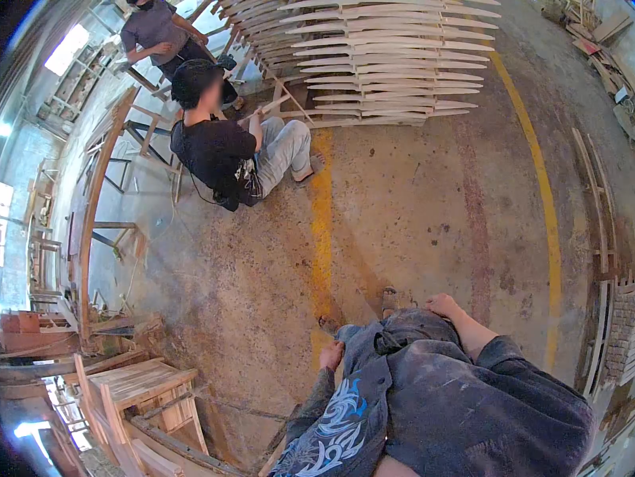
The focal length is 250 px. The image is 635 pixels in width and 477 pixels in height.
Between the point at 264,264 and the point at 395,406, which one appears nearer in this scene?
the point at 395,406

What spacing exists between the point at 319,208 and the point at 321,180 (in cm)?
18.6

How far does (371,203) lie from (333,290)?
0.566m

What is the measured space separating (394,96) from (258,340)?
1719mm

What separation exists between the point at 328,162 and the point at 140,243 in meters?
1.904

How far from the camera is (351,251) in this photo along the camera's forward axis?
1.418 metres

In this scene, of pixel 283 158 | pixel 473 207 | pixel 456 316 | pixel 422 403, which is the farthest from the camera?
pixel 473 207

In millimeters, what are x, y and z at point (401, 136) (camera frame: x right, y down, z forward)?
(558, -689, 1481)

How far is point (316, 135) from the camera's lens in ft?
5.248

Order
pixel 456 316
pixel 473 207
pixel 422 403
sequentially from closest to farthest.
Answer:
pixel 422 403 → pixel 456 316 → pixel 473 207

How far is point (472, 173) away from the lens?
1325 mm

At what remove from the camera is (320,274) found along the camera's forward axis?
1.442 meters

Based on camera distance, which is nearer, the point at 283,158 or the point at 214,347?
the point at 283,158

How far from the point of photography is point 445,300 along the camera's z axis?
0.591 m

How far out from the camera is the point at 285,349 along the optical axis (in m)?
1.408

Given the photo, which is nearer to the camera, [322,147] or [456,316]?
[456,316]

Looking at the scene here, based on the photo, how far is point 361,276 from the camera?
1.378 m

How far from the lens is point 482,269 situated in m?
1.211

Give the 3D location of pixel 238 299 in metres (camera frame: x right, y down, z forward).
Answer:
(-0.531, 0.403, 1.551)

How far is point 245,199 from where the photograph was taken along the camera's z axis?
48.38 inches

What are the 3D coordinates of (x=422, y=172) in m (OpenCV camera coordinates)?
(0.658, -0.421, 1.406)

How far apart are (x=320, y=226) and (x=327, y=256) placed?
186mm

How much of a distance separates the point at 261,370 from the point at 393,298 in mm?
986
